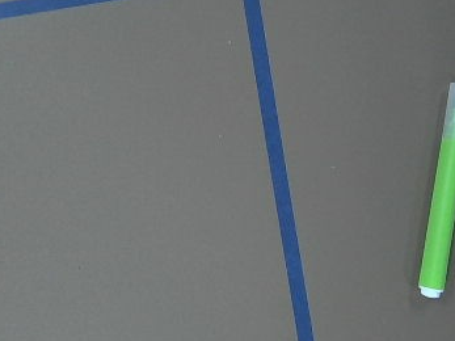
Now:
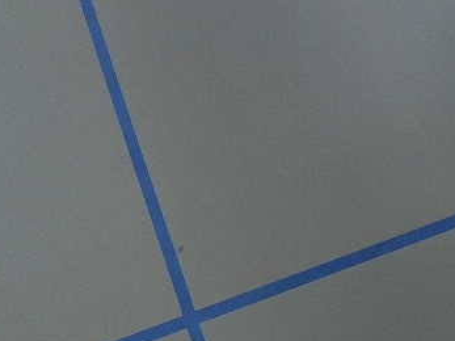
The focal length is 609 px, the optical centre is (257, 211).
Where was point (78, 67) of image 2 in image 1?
out of view
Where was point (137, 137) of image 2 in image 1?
out of view
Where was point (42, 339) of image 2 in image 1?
out of view
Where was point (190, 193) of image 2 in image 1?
out of view
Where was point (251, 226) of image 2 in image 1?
out of view
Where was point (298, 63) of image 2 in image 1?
out of view
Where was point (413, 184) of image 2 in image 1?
out of view
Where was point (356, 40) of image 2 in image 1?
out of view
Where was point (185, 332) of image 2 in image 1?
out of view
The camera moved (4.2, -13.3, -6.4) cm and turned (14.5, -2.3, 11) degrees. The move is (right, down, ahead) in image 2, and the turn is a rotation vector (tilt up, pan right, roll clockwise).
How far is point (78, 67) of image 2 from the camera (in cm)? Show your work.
In image 1: out of view, so can't triangulate
Depth ~ 52.4 cm
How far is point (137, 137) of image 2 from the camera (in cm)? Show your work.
In image 1: out of view, so can't triangulate
Depth ~ 50.8 cm
